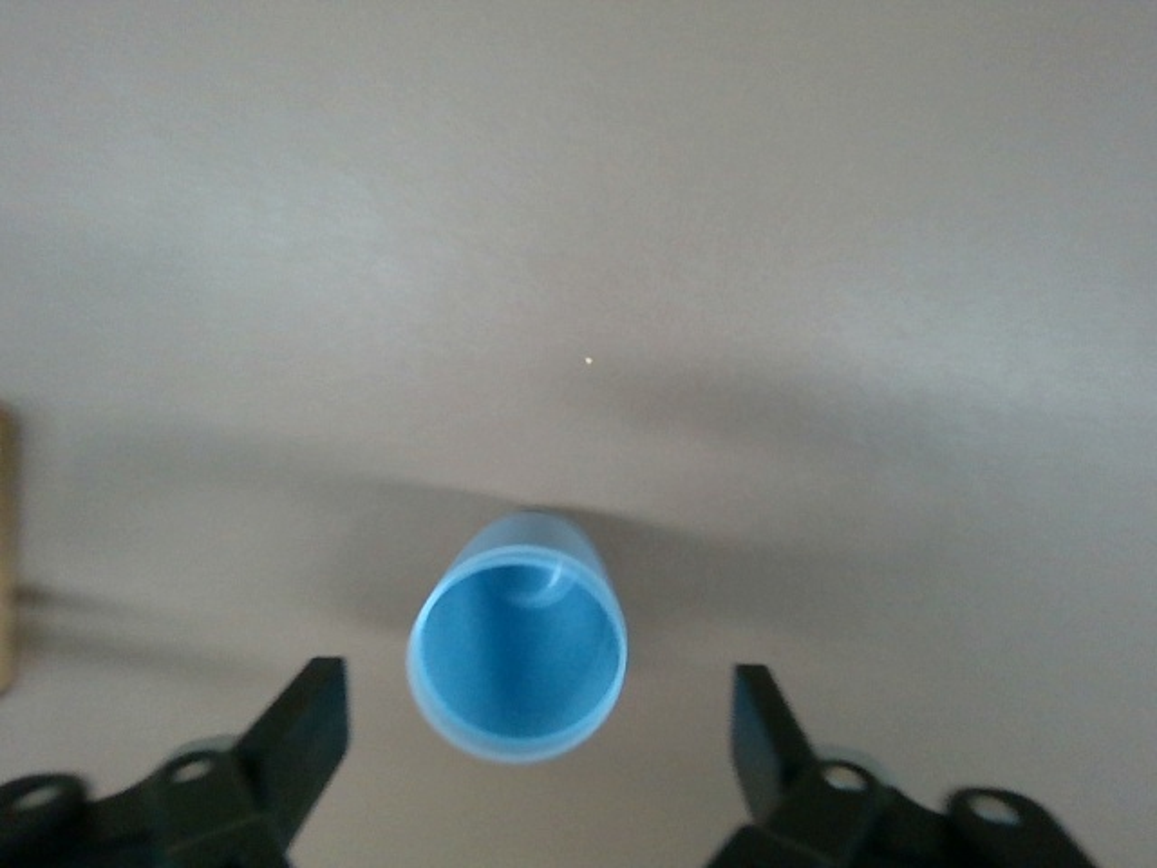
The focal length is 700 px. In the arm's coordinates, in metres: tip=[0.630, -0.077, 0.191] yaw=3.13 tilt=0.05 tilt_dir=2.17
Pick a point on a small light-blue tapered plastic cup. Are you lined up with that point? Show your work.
Small light-blue tapered plastic cup: at (512, 604)
Spot straight below the gripper: (550, 547)
Error right in the picture ≈ -0.021 m
Error up in the picture ≈ -0.046 m
Picture right, in the arm's axes = (cos(yaw), sin(yaw)) = (cos(3.13), sin(3.13)) = (-1.000, 0.012)
Picture up, in the arm's axes = (-sin(yaw), cos(yaw)) = (-0.012, -1.000)
Move = error right × picture right + error up × picture up = -0.021 × (-1.000, 0.012) + (-0.046) × (-0.012, -1.000) = (0.022, 0.046) m
New position = tip + move = (0.630, -0.077) + (0.022, 0.046) = (0.652, -0.031) m
Length of the move = √(0.022² + 0.046²) = 0.051 m
Lined up (within 0.02 m)? 0.051 ≥ 0.02, so no
